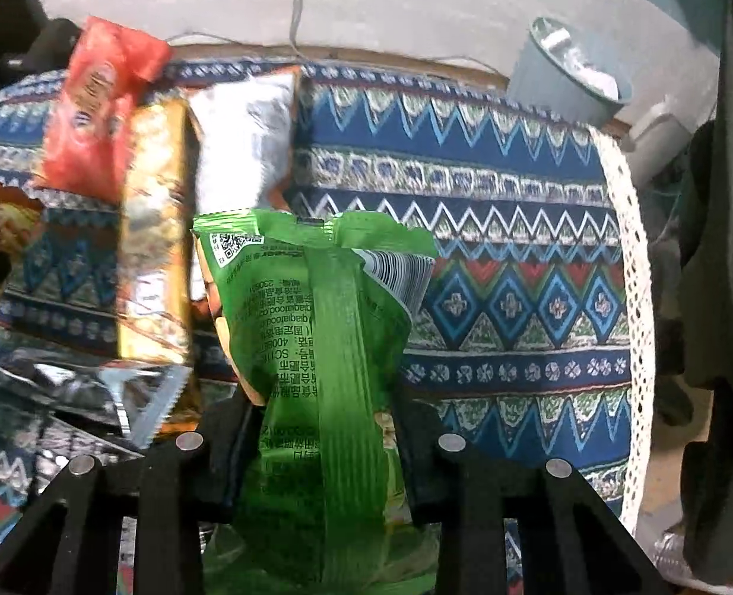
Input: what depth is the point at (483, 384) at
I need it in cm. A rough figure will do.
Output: 20 cm
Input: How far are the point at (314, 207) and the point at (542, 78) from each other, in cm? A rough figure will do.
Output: 56 cm
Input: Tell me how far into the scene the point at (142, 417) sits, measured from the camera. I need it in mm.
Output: 124 mm
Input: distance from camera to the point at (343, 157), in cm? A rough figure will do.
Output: 23 cm
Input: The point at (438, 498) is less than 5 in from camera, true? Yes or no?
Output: Yes
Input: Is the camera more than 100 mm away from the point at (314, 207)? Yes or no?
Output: Yes
